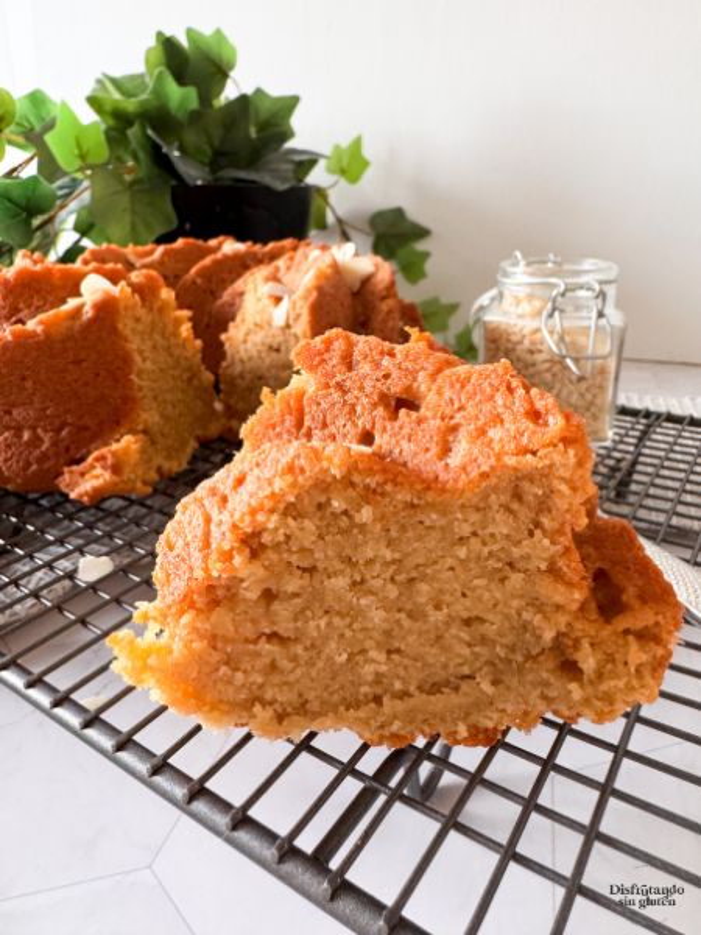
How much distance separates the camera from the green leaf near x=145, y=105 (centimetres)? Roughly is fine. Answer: 64 centimetres
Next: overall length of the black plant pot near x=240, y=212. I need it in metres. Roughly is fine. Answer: 0.07 metres
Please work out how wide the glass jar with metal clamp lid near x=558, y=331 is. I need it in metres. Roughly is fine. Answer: 0.07 metres
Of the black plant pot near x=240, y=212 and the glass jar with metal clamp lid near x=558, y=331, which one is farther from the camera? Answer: the black plant pot
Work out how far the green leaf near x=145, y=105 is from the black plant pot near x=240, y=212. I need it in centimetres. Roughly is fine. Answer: 7 centimetres
